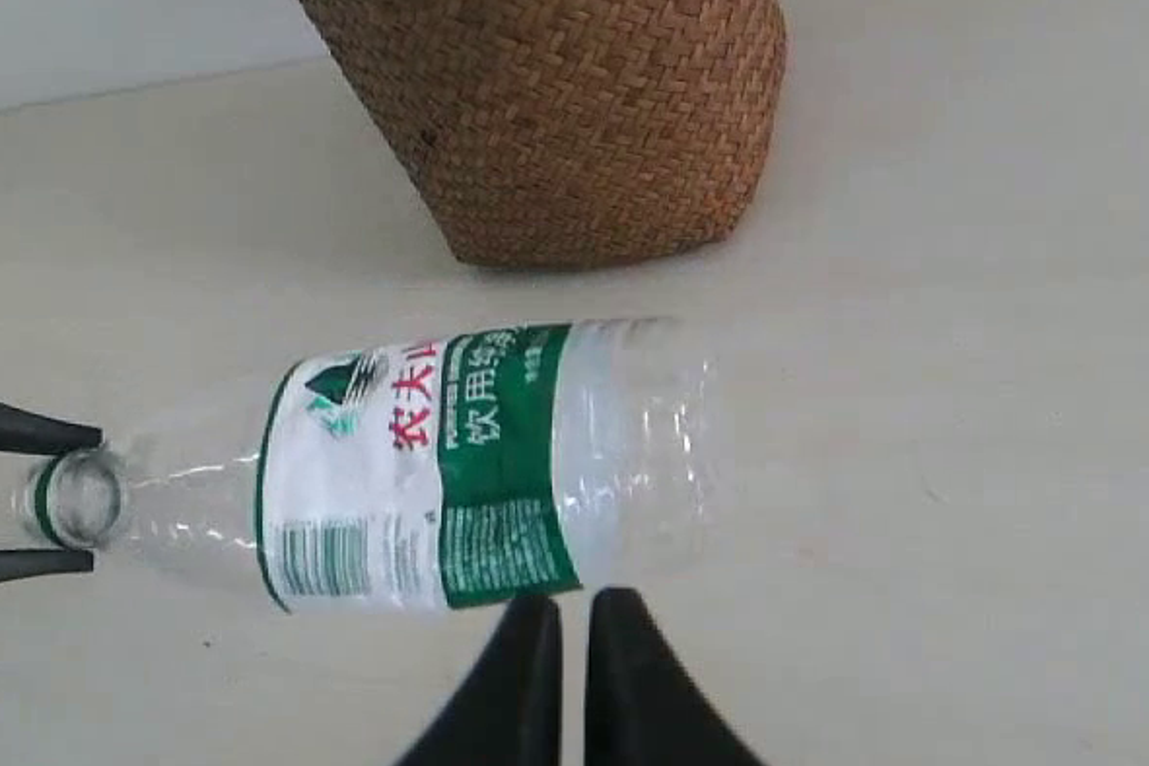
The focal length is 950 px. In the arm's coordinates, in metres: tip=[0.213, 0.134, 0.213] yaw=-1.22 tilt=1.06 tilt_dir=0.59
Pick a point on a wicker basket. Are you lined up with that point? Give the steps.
Wicker basket: pixel (576, 121)
Where the gripper would land, going straight down: below the picture
Offset right in the picture ≈ -0.050 m
Offset up in the picture ≈ 0.295 m
Picture right, in the arm's axes = (cos(yaw), sin(yaw)) = (cos(-1.22), sin(-1.22)) = (0.344, -0.939)
Picture up, in the arm's axes = (-sin(yaw), cos(yaw)) = (0.939, 0.344)
Move = offset right × picture right + offset up × picture up = -0.050 × (0.344, -0.939) + 0.295 × (0.939, 0.344) = (0.260, 0.148) m
New position = tip + move = (0.213, 0.134) + (0.260, 0.148) = (0.473, 0.282) m
Length of the move = √(0.260² + 0.148²) = 0.299 m
Lined up (within 0.02 m)? 0.299 ≥ 0.02, so no
